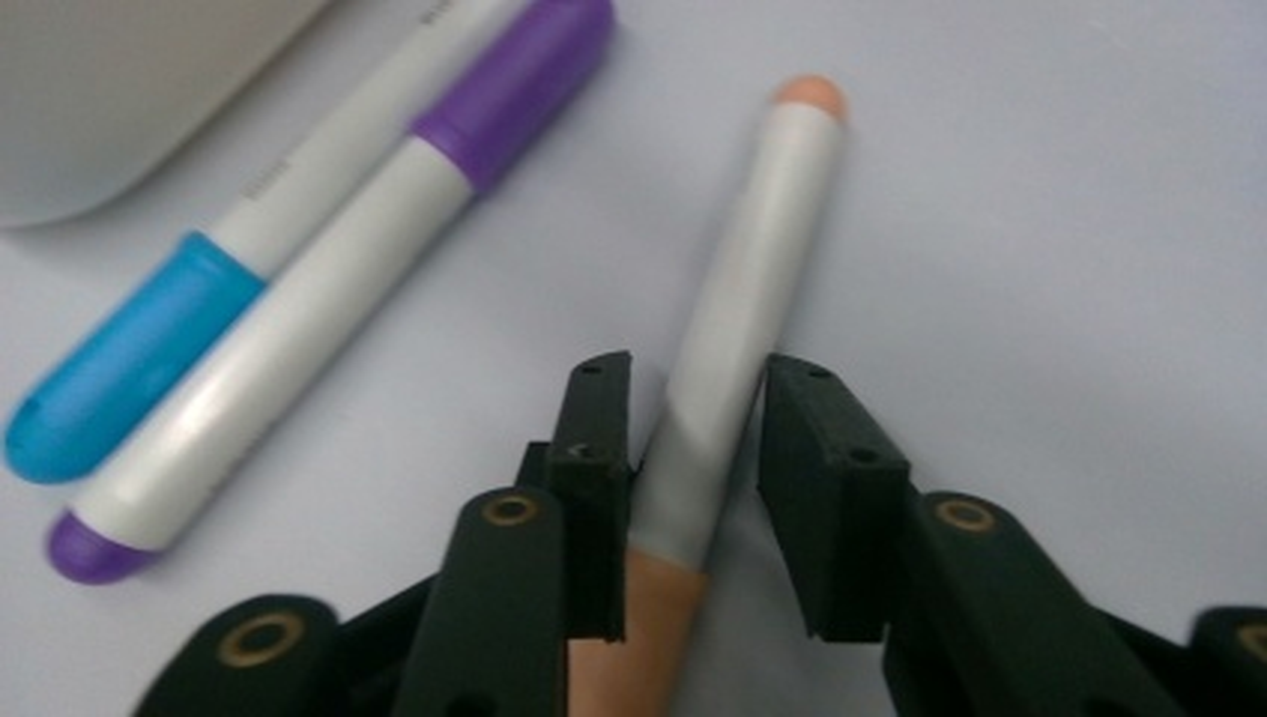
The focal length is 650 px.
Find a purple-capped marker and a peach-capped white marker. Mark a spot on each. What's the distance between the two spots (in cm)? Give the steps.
Purple-capped marker: pixel (342, 282), depth ≈ 10.9 cm
Peach-capped white marker: pixel (748, 270), depth ≈ 10.9 cm
Offset across the image ≈ 6.8 cm
Depth offset = 10.9 − 10.9 = 0.0 cm
Straight-line distance = √(offset across the image² + depth offset²) = √(6.8² + 0.0²) = 6.8 cm
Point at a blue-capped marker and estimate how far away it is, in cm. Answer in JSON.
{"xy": [135, 359], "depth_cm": 10.6}
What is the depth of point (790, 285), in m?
0.112
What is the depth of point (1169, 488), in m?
0.109
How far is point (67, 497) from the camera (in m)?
0.114
